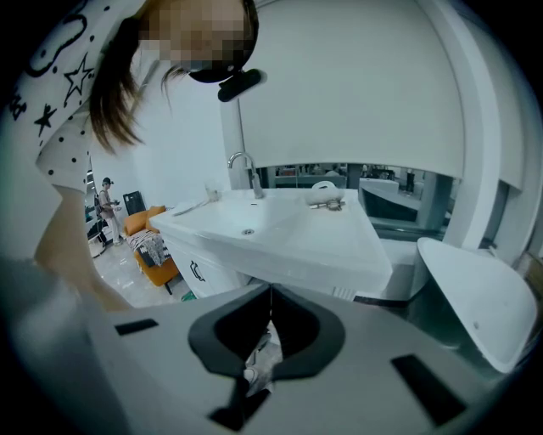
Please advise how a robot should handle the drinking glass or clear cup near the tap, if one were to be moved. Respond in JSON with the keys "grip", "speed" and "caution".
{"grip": "gentle, around the sides", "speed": "slow", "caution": "It may be fragile, so avoid squeezing it or knocking it against the tap."}
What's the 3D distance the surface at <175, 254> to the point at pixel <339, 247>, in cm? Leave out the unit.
82.4
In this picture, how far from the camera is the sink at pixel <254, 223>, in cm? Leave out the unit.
61.2
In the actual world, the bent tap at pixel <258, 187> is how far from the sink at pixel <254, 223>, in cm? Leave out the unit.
19.0
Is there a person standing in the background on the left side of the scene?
Yes, there is.
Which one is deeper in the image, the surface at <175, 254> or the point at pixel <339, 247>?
surface at <175, 254>
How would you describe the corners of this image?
The corners are darkened by a vignette from the wide-angle lens.
